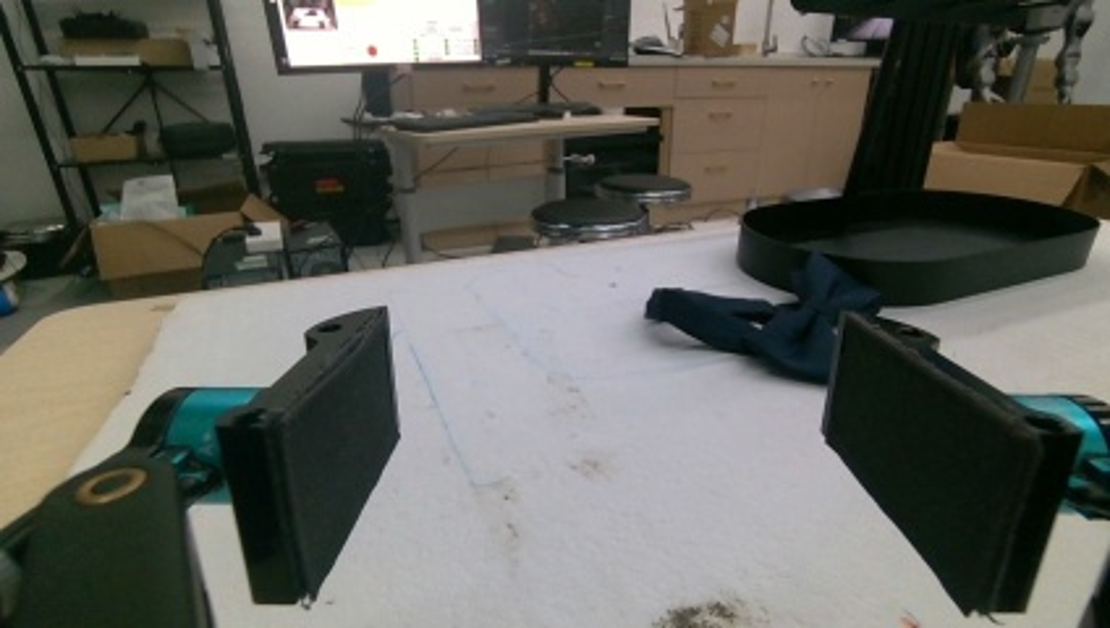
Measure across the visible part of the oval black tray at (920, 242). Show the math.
Actual span ≈ 25.4 cm
Edge pixels: (736, 248), (1090, 248)
Span in pixels = 1090 - 736 = 354 px
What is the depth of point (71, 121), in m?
2.49
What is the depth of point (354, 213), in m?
2.55
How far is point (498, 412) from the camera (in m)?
0.24
